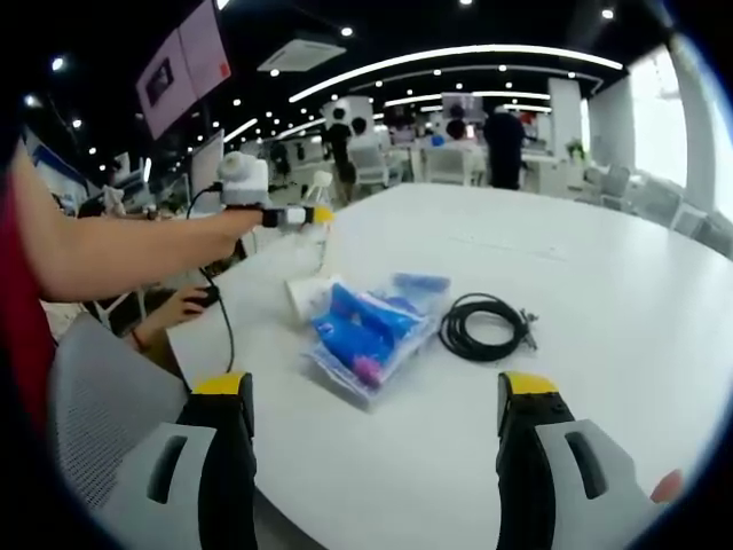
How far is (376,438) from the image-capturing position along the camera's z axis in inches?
7.44

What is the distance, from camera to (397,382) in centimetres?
24.5

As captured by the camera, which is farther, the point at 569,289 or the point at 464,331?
the point at 569,289

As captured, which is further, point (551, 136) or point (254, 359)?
point (551, 136)

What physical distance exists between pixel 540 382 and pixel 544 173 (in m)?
3.161

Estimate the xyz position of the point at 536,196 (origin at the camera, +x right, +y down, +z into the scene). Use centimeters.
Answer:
(68.7, -30.7, 81.0)

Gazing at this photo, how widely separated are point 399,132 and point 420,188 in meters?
2.714

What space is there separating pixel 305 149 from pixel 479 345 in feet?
18.520

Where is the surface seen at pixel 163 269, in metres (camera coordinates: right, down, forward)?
(-0.260, -0.001, 0.220)

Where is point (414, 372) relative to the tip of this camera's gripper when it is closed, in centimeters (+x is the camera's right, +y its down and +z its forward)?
(3.6, 5.9, 12.4)

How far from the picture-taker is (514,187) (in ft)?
7.480

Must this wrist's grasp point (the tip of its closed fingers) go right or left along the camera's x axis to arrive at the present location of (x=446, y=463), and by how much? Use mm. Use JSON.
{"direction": "right", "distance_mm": 53}

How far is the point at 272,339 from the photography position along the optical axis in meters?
0.329

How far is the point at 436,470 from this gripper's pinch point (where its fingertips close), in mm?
127

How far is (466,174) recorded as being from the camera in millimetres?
2263

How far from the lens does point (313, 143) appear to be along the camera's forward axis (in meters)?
4.853

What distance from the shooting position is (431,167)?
245.5cm

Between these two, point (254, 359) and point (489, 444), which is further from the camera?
point (254, 359)

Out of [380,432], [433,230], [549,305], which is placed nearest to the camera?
[380,432]

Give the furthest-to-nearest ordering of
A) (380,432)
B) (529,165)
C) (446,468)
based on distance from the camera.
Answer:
(529,165) → (380,432) → (446,468)

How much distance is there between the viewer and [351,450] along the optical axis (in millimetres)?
179

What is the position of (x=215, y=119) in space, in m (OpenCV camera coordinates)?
(-3.561, -3.444, 3.903)

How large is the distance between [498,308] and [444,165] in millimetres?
2430

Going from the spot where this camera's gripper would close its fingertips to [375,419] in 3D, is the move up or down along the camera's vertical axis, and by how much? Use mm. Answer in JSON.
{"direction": "down", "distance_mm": 92}

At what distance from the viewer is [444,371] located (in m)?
0.245

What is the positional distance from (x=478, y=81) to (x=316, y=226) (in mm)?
6282

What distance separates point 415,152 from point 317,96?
129.18 inches
